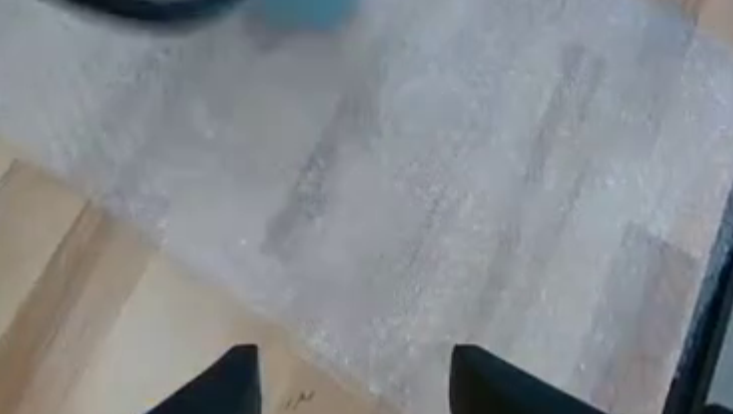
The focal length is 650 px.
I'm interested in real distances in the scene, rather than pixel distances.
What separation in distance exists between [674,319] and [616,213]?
65 mm

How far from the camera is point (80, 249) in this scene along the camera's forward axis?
0.31m

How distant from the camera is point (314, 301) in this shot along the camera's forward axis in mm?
328

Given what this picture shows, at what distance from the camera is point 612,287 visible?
0.36 metres

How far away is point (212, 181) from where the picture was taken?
1.116ft

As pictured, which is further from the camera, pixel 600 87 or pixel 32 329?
pixel 600 87

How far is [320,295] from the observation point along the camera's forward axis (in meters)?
0.33

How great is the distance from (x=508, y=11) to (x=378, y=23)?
0.273 ft

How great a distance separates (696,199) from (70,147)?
352mm

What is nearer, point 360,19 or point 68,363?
point 68,363

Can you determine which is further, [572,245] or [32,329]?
[572,245]

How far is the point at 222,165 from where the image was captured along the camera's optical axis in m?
0.34

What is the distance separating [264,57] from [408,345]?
0.18 m

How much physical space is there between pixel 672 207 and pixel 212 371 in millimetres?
359

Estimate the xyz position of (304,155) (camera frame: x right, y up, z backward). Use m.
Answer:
(-0.035, 0.028, -0.356)

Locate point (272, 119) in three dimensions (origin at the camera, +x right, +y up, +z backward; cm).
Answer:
(-5.3, 4.8, -36.0)

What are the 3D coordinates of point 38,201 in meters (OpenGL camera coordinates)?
(-0.168, 0.004, -0.317)

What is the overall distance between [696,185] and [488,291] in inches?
5.79

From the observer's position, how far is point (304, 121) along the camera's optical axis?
364mm

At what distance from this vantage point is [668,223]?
15.18 inches

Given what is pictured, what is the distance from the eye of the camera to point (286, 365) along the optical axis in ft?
1.03
